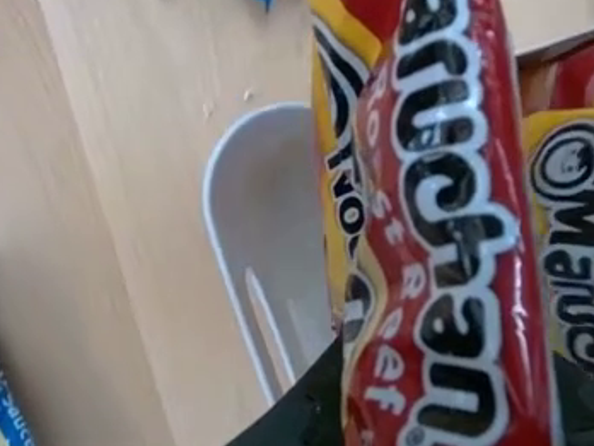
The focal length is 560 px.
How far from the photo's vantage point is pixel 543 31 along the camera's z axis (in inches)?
8.84

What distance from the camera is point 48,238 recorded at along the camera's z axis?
21.6 centimetres

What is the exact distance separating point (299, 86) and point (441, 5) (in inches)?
6.34

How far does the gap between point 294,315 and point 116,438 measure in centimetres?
8.4

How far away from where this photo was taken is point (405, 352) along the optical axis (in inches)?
2.19

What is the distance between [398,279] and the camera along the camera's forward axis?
5.9 cm

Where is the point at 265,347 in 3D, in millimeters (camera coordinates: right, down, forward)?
(-12, 50, 224)

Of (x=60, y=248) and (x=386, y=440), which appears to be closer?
(x=386, y=440)

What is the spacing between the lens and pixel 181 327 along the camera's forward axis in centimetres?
22.1

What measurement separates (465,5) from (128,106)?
0.574ft

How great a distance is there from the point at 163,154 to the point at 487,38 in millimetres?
173

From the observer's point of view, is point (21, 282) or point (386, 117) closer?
point (386, 117)

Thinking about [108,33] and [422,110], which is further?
[108,33]

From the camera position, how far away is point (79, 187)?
0.708 ft

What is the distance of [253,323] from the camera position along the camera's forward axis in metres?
0.223

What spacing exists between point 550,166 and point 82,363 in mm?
181

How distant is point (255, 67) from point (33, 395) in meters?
0.150

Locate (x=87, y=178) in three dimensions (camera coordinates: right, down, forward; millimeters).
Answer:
(-76, -16, 216)

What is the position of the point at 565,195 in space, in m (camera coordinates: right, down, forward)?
(0.067, -0.007, 0.133)

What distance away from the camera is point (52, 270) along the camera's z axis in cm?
21.7

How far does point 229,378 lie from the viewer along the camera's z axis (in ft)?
0.734
